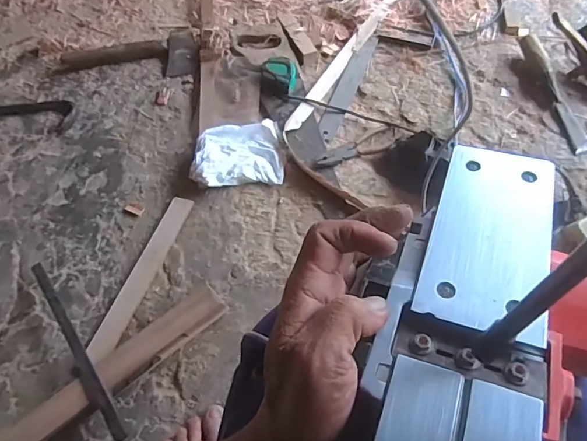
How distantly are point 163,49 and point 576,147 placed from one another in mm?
845

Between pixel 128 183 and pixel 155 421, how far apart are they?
0.406 metres

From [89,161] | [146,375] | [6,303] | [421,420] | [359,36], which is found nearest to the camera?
[421,420]

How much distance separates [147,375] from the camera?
671mm

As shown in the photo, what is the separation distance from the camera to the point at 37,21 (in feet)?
3.578

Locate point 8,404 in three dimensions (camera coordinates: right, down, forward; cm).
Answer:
(-39.6, 25.6, 67.1)

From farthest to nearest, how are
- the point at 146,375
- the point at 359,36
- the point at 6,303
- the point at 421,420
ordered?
1. the point at 359,36
2. the point at 6,303
3. the point at 146,375
4. the point at 421,420

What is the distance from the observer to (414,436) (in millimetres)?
221

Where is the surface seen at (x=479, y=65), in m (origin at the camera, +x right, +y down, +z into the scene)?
(0.390, -0.325, 0.926)

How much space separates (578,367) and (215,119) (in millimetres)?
747

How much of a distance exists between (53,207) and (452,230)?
0.740 meters

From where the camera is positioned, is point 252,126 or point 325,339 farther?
point 252,126

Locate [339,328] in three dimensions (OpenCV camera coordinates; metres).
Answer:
(0.024, 0.055, 0.234)

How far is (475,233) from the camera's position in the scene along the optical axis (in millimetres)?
296

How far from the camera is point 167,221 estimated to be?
0.776 metres

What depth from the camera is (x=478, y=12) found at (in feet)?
3.286

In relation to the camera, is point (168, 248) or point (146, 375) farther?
point (168, 248)

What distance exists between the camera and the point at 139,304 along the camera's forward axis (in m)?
0.718

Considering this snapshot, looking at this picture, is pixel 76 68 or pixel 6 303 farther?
pixel 76 68

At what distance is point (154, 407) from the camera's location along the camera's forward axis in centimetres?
65.3

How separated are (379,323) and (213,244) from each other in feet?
1.774

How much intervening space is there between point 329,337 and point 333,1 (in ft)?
3.202

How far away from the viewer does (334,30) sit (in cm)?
99.0
